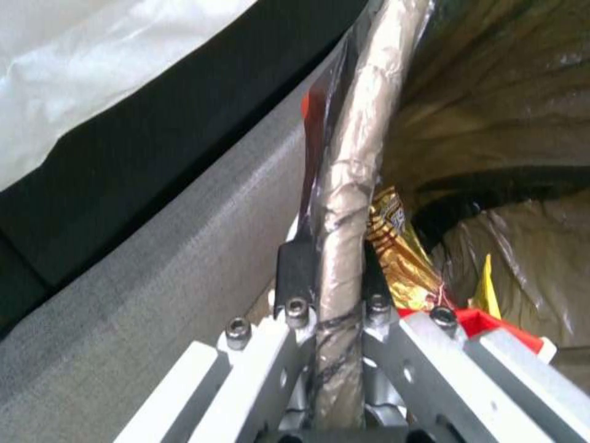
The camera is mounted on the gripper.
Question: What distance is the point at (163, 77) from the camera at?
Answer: 25.8 cm, roughly.

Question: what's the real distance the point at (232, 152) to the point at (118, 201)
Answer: Somewhere around 12.6 cm.

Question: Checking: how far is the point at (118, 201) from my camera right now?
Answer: Its depth is about 26.2 cm.

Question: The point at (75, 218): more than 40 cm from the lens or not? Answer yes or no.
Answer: no

